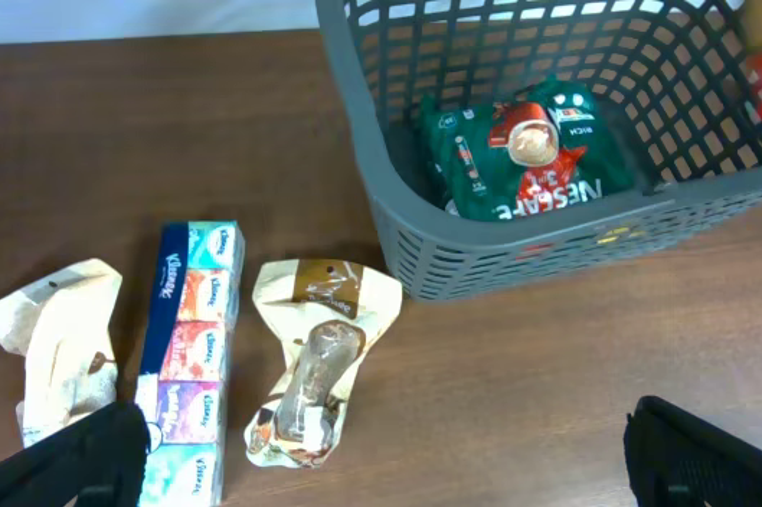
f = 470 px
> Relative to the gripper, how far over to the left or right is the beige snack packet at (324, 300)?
For the beige snack packet at (324, 300): 76 mm to the left.
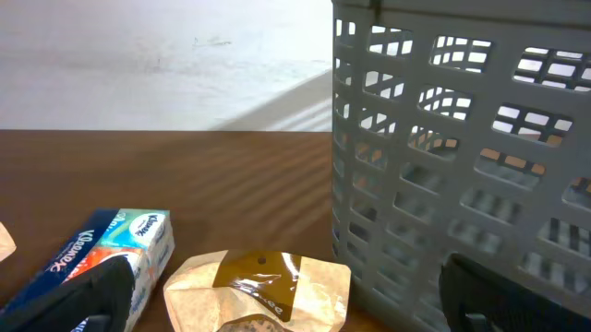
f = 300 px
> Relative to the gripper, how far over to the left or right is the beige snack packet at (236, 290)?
For the beige snack packet at (236, 290): 45 mm to the left.
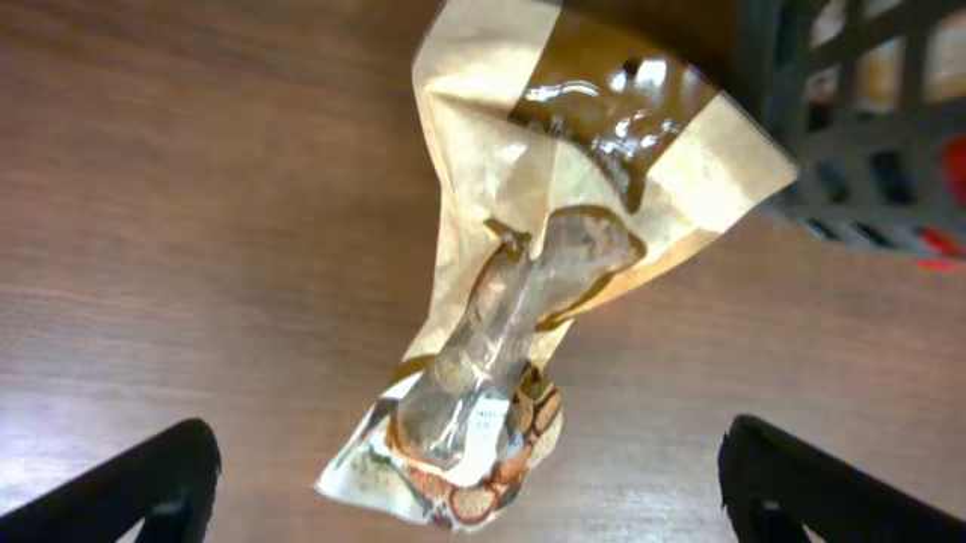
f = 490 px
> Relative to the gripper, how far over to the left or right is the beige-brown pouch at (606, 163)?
For the beige-brown pouch at (606, 163): 49 mm to the right.
